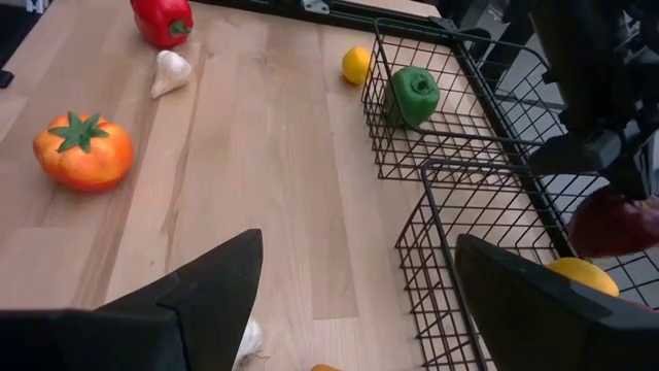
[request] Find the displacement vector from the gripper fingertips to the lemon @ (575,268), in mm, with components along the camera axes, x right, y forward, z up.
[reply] (270, 271, -74)
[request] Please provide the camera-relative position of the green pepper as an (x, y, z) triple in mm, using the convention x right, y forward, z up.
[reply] (118, 476, 151)
